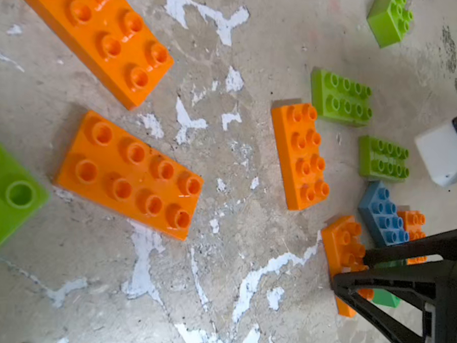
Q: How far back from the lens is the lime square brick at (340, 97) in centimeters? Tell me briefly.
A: Depth: 26.1 centimetres.
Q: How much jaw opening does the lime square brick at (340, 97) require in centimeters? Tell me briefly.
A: Best guess: 3.4 centimetres.
